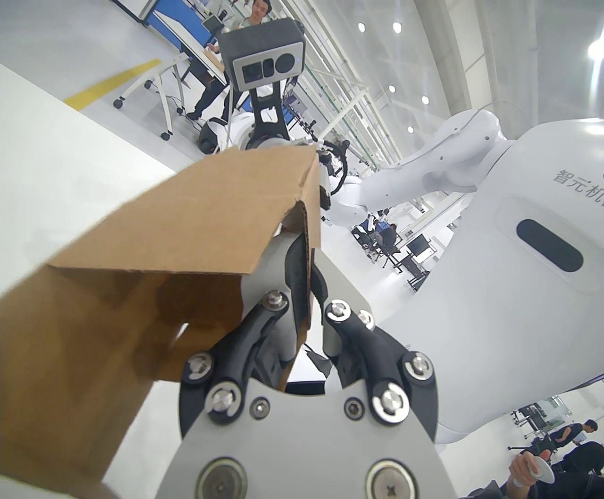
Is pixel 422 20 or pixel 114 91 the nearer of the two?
pixel 114 91

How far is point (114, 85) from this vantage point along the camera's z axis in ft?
6.020

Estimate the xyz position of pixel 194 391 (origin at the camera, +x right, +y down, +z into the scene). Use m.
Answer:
(-0.033, 0.042, 0.064)

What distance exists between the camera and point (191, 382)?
0.065 metres

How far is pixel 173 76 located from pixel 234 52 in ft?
12.220

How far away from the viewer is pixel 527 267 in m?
0.224

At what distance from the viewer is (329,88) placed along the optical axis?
5.017 meters

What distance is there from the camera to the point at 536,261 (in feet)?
0.712

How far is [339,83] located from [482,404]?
6.160 metres

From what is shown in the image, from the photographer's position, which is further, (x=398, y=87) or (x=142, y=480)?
(x=398, y=87)

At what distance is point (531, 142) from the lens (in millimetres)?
243

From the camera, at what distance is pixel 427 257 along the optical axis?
16.694ft

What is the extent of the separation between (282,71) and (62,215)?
1.058 ft

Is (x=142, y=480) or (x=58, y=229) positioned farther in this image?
(x=58, y=229)

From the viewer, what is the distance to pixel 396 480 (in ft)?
0.144

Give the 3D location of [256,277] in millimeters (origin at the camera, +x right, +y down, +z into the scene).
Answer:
(-23, 12, 100)

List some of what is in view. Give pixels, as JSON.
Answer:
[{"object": "carton", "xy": [188, 228]}]

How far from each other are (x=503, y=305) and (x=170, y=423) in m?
0.379
